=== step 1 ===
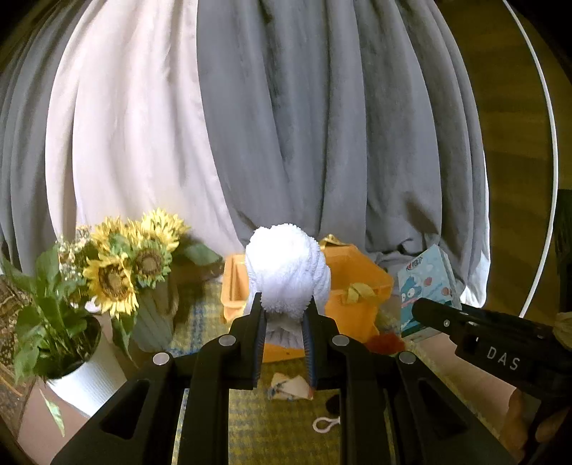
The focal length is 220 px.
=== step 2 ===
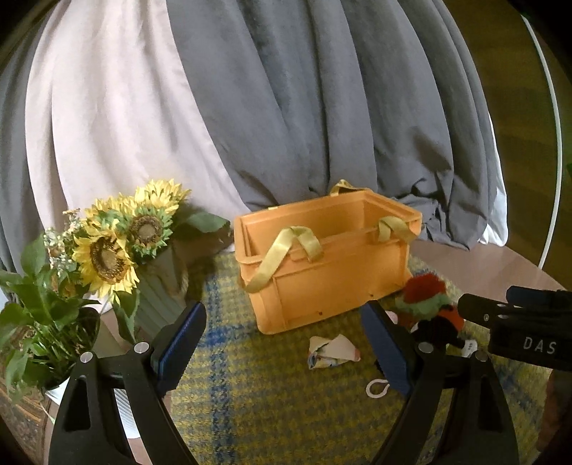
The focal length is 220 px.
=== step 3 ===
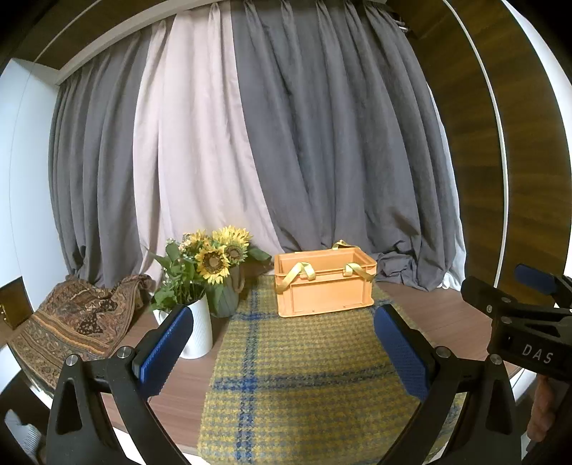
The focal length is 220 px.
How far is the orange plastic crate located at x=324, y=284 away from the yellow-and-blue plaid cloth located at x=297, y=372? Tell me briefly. ~0.261m
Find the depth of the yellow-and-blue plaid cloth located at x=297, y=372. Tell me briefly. Around 0.401m.
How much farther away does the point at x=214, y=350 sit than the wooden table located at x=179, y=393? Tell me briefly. Estimated 0.149m.
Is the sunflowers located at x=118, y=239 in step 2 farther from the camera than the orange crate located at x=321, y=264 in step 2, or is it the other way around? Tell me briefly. It would be the orange crate.
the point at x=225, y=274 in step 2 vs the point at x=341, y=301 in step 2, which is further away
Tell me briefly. The point at x=225, y=274 in step 2, by depth.
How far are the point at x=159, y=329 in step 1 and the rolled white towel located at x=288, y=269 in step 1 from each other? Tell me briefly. Approximately 0.366m.
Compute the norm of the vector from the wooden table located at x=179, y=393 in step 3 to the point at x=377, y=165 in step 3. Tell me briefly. Roughly 0.857m.
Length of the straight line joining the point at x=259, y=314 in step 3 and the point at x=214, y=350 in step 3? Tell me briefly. Around 0.192m.
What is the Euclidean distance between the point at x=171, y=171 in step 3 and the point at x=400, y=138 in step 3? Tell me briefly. ~0.773m
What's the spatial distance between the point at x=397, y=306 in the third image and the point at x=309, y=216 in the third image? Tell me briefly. ~0.410m
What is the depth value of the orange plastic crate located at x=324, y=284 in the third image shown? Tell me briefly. The orange plastic crate located at x=324, y=284 in the third image shown sits about 0.594m away.
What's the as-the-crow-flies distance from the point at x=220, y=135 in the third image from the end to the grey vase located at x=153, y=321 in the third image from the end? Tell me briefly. Around 0.394m, point to point.
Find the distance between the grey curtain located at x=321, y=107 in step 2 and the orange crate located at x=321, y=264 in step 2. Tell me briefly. ~0.324m
